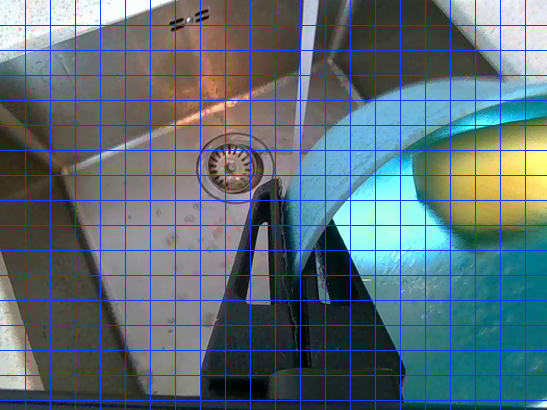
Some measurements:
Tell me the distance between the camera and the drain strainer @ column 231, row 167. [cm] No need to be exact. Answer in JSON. {"estimate_cm": 57}
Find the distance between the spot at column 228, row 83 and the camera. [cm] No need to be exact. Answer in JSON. {"estimate_cm": 57}
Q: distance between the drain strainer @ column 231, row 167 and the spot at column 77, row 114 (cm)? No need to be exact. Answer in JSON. {"estimate_cm": 22}
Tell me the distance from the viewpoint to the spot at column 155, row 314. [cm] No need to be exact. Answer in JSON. {"estimate_cm": 48}
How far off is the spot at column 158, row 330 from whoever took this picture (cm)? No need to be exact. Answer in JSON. {"estimate_cm": 47}
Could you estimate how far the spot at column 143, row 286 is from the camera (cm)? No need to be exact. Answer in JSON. {"estimate_cm": 49}
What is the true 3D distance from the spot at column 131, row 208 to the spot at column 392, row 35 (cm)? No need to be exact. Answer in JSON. {"estimate_cm": 43}
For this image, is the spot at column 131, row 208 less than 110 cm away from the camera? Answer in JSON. {"estimate": true}
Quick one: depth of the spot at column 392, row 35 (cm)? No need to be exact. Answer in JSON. {"estimate_cm": 50}
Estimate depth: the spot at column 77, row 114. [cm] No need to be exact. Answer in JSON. {"estimate_cm": 47}
